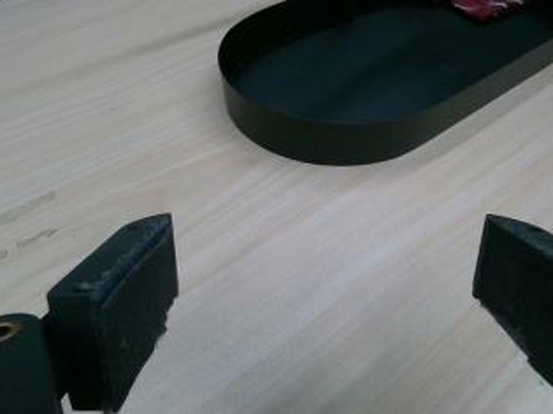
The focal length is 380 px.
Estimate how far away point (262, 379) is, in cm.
14.8
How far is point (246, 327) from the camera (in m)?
0.162
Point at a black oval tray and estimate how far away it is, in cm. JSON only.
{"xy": [351, 81], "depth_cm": 27.0}
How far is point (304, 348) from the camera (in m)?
0.155
